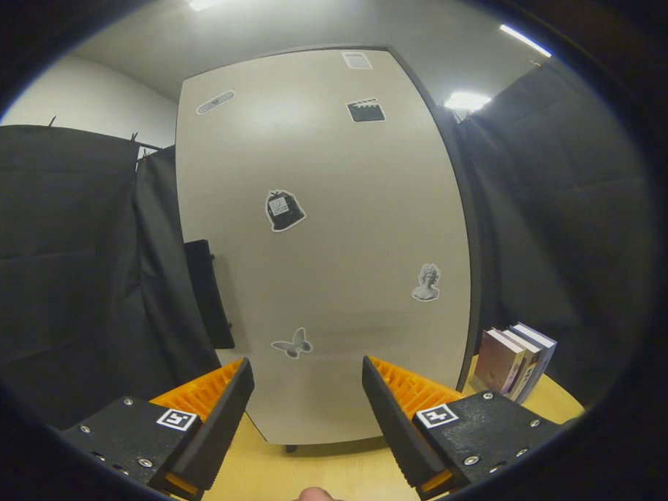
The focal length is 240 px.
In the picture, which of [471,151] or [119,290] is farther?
[471,151]

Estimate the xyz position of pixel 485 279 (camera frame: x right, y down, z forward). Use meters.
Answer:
(0.702, 0.141, 0.935)

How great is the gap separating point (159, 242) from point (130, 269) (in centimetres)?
20.0

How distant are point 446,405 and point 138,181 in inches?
54.30

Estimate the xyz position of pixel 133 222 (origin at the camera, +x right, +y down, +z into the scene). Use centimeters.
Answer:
(-92.6, -16.6, 82.0)

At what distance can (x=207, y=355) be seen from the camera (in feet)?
2.83

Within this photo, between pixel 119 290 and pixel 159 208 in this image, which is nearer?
pixel 119 290

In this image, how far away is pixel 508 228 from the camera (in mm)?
789

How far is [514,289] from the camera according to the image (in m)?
0.76

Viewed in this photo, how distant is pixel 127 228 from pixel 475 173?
1630 millimetres

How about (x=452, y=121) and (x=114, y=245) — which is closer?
(x=114, y=245)

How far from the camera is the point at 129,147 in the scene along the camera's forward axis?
79.6 cm

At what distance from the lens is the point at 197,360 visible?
0.84m

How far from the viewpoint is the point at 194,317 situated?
0.87 m

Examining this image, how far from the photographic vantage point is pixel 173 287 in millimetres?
856

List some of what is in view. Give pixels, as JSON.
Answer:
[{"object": "dark handle", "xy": [208, 294]}, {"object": "closed cabinet door", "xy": [326, 243]}]

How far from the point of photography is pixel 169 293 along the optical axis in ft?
2.78

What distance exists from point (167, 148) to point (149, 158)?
0.11 meters
